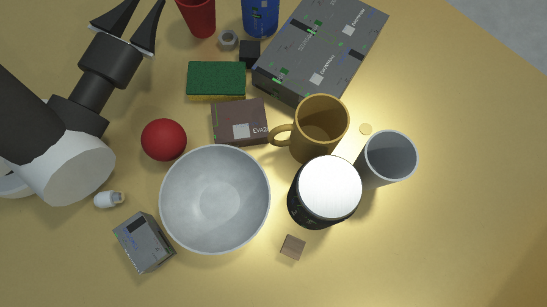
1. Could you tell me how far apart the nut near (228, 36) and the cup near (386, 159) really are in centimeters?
Approximately 35.4 cm
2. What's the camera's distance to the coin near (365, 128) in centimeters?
Approximately 52.4 cm
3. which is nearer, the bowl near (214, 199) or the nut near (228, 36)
The bowl
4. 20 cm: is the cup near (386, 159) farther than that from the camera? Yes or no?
Yes
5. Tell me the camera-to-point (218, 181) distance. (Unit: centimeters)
Approximately 48.5 cm
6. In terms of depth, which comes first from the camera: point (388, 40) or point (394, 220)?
Point (394, 220)
